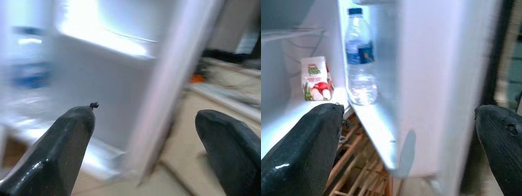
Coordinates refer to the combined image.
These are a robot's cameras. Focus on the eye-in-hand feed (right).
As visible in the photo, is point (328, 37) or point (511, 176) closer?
point (511, 176)

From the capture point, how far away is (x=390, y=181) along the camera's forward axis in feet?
2.956

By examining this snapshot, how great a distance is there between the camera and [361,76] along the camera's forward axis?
0.458m

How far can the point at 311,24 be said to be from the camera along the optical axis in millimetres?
554

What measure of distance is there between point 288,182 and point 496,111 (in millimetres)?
82

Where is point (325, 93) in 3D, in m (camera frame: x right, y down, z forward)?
(-0.182, -0.014, 0.544)

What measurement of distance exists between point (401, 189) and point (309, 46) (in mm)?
837

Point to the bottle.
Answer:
(359, 58)

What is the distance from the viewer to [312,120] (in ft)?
0.245

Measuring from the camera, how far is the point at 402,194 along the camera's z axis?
102.4 cm

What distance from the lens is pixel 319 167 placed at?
0.072 metres

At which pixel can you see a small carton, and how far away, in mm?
(315,78), 537 mm

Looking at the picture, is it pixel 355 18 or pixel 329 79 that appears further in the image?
pixel 329 79

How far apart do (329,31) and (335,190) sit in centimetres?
43.1

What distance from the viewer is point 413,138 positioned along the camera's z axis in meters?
0.229

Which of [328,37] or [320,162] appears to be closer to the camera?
[320,162]

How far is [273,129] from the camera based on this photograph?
1.448 feet

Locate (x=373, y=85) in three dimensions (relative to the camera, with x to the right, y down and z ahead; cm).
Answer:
(-4.4, -3.0, 48.1)

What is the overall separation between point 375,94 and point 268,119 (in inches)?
10.20
